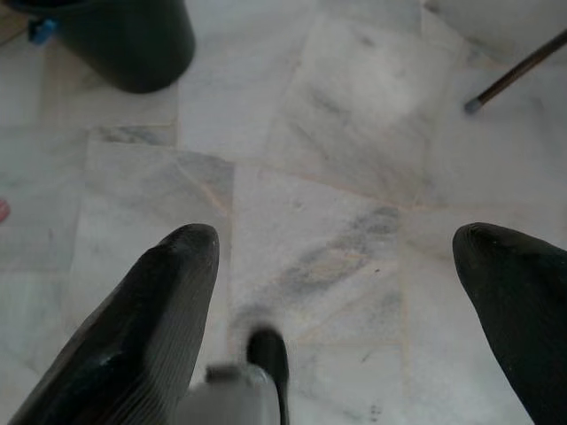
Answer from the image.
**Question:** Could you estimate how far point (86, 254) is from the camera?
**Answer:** Maybe 723 millimeters.

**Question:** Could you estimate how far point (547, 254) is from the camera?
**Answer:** Maybe 70 millimeters.

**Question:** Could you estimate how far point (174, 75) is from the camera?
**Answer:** Maybe 795 millimeters.

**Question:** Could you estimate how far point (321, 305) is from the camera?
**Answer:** Maybe 672 millimeters.

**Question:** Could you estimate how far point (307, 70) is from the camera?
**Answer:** Maybe 798 millimeters.

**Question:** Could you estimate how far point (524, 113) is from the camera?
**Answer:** Maybe 820 millimeters.

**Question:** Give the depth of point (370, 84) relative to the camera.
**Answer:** It's 791 millimeters away.

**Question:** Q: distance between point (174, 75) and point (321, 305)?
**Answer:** Estimated: 587 millimeters.

